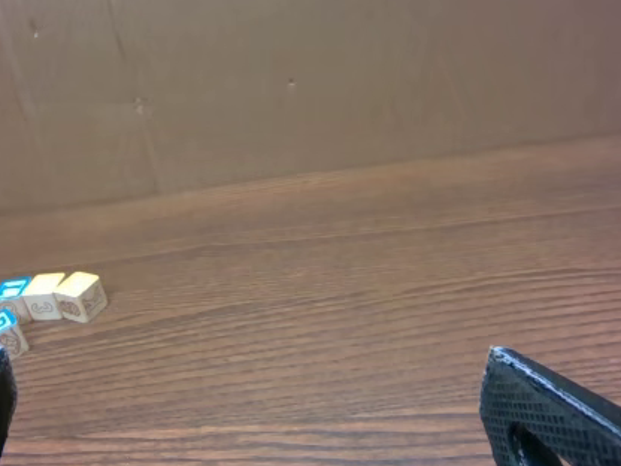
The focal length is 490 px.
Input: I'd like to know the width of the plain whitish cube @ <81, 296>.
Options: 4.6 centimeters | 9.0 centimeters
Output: 4.6 centimeters
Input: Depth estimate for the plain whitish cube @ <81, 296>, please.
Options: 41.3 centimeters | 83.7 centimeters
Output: 41.3 centimeters
